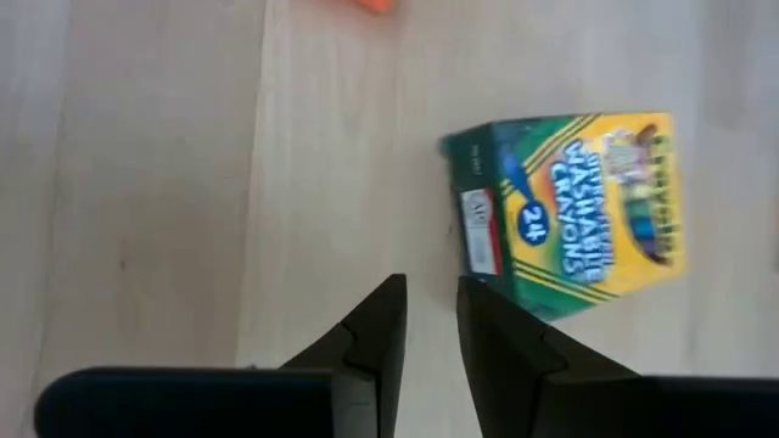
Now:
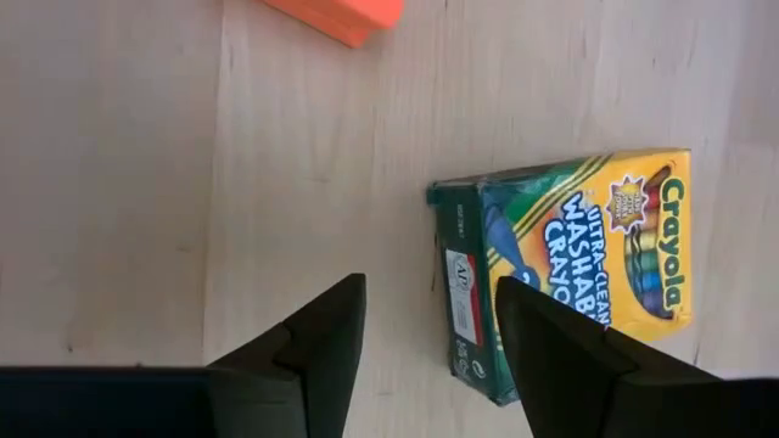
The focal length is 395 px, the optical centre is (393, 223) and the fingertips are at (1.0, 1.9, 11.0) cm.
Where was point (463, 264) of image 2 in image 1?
[479, 199]
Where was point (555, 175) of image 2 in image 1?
[556, 121]
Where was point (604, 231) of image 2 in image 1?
[603, 178]
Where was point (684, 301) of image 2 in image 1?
[679, 249]
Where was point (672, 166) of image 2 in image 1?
[657, 124]
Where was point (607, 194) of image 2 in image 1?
[603, 144]
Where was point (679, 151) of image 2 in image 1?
[662, 112]
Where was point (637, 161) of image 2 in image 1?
[626, 117]
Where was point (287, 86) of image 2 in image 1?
[321, 44]
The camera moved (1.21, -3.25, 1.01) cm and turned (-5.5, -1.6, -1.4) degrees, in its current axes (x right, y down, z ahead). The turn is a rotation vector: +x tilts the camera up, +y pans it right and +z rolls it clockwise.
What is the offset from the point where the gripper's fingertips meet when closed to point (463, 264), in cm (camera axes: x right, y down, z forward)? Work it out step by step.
In image 1: (479, 199)
Lens distortion: small
With the camera's turn undone = (479, 199) rotated by (5.5, 1.6, 1.4) degrees = (493, 163)
Disparity in y = 163 - 264 = -101 px
Pixels from centre = 163 - 223 = -60 px
Depth = (focal length · move down - pixels from centre · move ahead) / disparity = (395 · (-3.25) - (-60) · 1.01) / (-101) = (-1283.75 - (-60.6)) / (-101) = -1223.15 / (-101) = 12.1 cm
Right of the camera = (x - centre x) · depth / focal length = (463 - 393) · 12.1 / 395 = 2.1 cm
Down from the camera = (y - centre y) · depth / focal length = (264 - 223) · 12.1 / 395 = 1.3 cm
Offset = (right, down, depth) - fingertips = (2.1, 1.3, 12.1) - (1.0, 1.9, 11.0) = (1.1, -0.6, 1.1) cm
Between the fingers? maybe
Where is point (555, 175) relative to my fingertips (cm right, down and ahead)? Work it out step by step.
In image 1: (556, 121)
Lens distortion: small
With the camera's turn undone = (556, 121) rotated by (5.5, 1.6, 1.4) degrees = (577, 82)
Disparity in y = 82 - 175 = -93 px
Pixels from centre = 82 - 223 = -141 px
Depth = (focal length · move down - pixels from centre · move ahead) / disparity = (395 · (-3.25) - (-141) · 1.01) / (-93) = (-1283.75 - (-142.41)) / (-93) = -1141.34 / (-93) = 12.3 cm
Right of the camera = (x - centre x) · depth / focal length = (555 - 393) · 12.3 / 395 = 5.0 cm
Down from the camera = (y - centre y) · depth / focal length = (175 - 223) · 12.3 / 395 = -1.5 cm
Offset = (right, down, depth) - fingertips = (5.0, -1.5, 12.3) - (1.0, 1.9, 11.0) = (4.0, -3.4, 1.3) cm
Between the fingers? no
